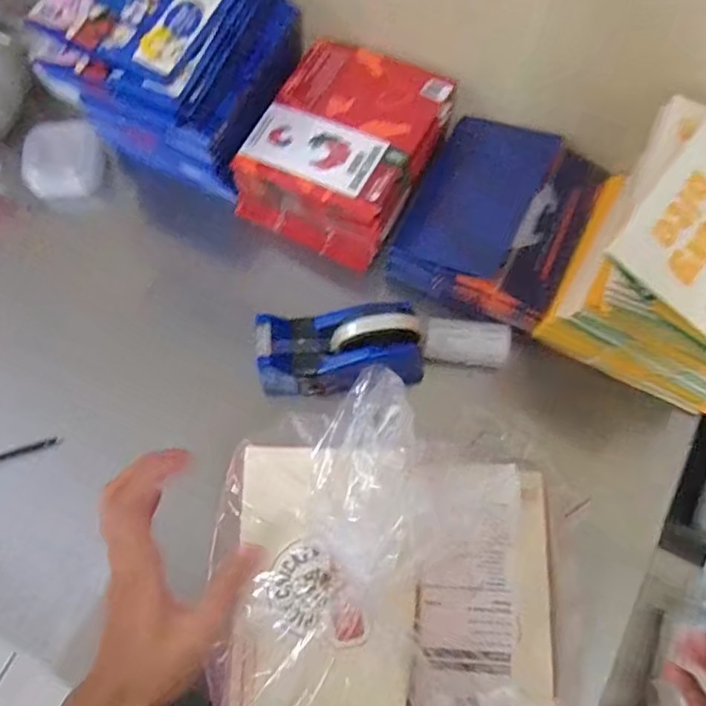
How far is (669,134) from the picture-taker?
0.457 m

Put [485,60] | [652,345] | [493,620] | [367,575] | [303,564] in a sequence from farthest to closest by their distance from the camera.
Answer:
[485,60]
[652,345]
[493,620]
[303,564]
[367,575]

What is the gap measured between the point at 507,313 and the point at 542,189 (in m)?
0.126

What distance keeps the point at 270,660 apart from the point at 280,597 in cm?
3.6

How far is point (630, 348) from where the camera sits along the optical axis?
1.709 feet

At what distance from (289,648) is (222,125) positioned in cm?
45.7

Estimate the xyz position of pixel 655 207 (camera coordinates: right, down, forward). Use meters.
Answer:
(0.215, -0.103, 0.424)

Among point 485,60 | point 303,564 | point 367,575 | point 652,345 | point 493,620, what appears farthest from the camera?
point 485,60

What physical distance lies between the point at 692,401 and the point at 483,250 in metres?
0.249

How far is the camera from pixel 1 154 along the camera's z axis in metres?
0.684

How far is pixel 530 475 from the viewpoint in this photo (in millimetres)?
452

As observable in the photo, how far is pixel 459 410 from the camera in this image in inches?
23.13

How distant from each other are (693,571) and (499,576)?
25.2 cm

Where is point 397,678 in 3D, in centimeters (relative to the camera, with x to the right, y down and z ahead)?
(2.8, 20.5, 37.6)

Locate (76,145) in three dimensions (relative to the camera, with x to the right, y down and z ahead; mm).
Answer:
(-311, -234, 671)

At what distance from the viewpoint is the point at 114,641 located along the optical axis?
13.66 inches

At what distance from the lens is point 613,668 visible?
0.531 metres

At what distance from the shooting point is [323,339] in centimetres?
56.4

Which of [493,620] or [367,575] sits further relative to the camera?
[493,620]

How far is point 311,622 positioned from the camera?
14.71 inches

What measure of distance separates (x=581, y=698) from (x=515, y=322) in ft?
1.129

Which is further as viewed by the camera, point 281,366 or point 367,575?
point 281,366
